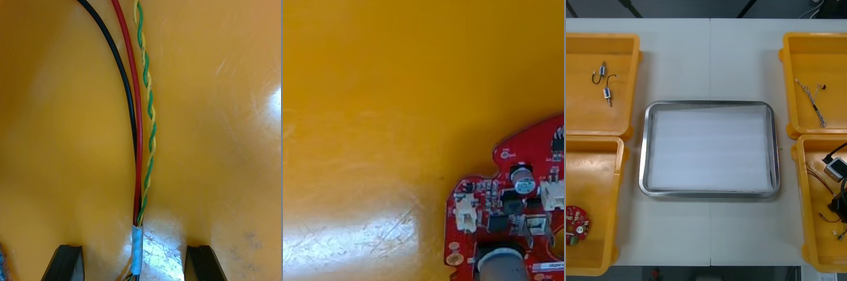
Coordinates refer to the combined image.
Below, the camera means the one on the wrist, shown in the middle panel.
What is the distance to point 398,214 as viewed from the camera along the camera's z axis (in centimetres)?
15.7

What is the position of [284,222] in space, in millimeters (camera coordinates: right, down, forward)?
(-47, 27, 155)

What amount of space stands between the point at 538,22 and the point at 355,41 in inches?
2.13

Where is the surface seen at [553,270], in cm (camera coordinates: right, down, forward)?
(4.6, 4.6, 16.7)

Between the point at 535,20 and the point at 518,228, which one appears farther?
the point at 518,228

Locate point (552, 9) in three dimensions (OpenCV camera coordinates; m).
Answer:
(0.038, -0.038, 0.130)

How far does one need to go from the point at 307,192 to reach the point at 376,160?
26 millimetres

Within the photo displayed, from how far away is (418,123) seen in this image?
0.14 metres

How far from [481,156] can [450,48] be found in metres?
0.04

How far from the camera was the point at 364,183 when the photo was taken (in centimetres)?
15.1

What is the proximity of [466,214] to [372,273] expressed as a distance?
0.05m

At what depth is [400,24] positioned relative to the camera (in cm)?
12.9

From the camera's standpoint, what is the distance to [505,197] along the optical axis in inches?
5.65

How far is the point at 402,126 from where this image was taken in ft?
0.47

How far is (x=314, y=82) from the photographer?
13.4cm

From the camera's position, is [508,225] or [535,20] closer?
[535,20]

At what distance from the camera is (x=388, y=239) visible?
0.16 meters

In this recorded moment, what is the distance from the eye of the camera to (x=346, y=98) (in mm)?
137

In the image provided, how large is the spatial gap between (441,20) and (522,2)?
24 millimetres

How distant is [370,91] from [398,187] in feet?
0.12
